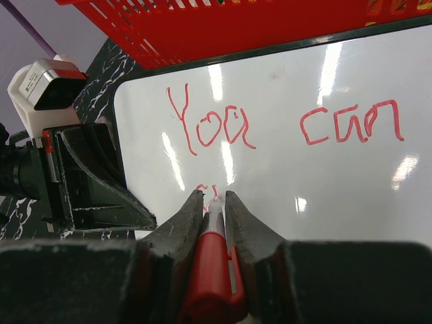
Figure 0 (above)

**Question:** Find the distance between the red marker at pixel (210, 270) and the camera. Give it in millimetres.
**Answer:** 72 mm

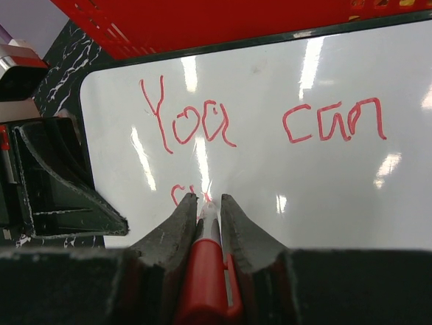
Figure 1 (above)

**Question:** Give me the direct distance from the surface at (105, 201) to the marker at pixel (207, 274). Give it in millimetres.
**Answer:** 199 mm

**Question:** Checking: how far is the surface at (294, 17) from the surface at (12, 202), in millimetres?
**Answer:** 280 mm

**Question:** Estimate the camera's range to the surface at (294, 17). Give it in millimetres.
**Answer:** 237 mm

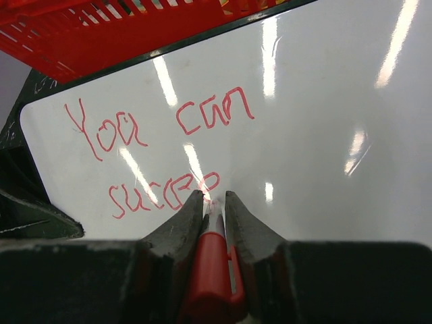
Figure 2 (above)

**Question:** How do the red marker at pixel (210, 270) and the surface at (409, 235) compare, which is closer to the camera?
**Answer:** the red marker at pixel (210, 270)

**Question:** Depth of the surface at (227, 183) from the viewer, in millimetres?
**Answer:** 211 mm

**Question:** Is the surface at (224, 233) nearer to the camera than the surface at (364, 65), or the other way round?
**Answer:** the surface at (224, 233)

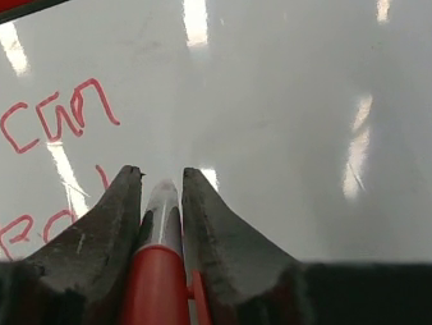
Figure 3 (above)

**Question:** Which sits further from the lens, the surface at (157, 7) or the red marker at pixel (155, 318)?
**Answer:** the surface at (157, 7)

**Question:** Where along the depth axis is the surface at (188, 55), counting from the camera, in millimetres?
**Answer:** 230 mm

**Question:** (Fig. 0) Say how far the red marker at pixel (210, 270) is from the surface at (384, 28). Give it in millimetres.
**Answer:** 168 mm

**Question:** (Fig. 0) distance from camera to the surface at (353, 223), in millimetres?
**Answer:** 178 mm

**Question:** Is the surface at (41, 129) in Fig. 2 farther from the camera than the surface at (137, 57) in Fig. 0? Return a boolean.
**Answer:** false

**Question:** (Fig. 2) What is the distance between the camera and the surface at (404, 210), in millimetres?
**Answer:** 174 mm

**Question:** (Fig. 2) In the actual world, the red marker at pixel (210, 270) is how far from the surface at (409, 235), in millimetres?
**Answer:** 169 mm

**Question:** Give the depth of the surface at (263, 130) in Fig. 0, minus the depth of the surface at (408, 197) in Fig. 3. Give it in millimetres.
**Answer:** -41 mm

